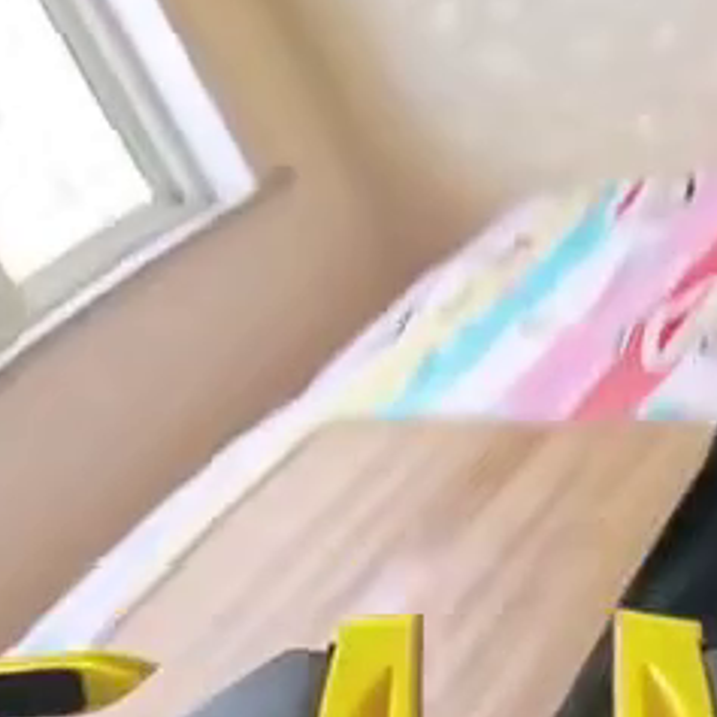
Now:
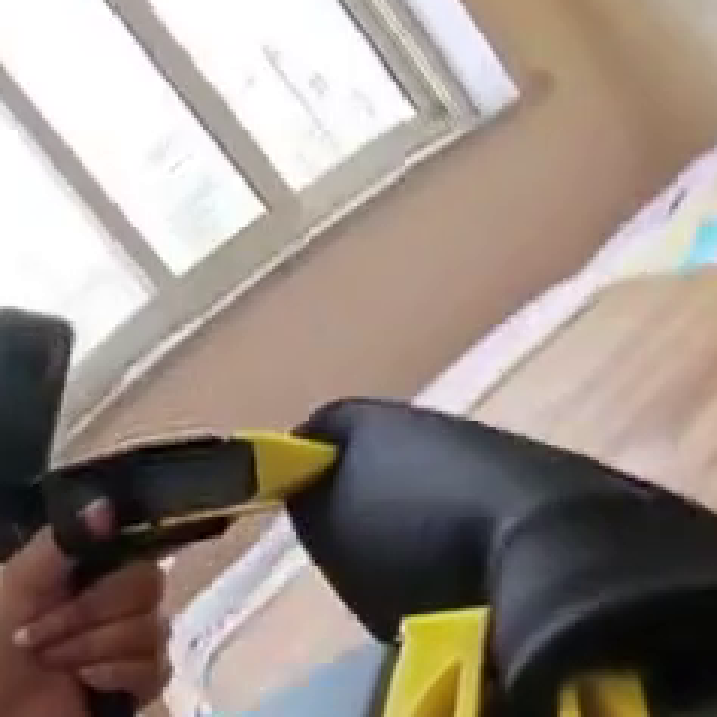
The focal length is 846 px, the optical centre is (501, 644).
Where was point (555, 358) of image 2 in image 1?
[269, 504]
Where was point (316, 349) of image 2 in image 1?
[33, 469]
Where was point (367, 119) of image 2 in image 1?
[99, 204]
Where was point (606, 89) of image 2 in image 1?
[346, 185]
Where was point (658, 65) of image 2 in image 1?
[398, 164]
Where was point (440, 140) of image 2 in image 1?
[173, 233]
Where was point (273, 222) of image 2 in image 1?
out of view
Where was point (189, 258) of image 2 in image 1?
out of view
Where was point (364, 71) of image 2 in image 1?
[101, 150]
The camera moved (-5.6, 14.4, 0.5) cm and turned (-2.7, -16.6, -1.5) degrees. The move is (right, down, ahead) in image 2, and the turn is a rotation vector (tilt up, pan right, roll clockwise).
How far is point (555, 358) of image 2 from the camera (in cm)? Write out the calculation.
In image 1: (269, 504)
Lens distortion: too large to triangulate
Depth by eye ≈ 105.2 cm
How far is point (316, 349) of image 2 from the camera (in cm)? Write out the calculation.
In image 1: (33, 469)
Lens distortion: too large to triangulate
Depth by eye ≈ 158.9 cm
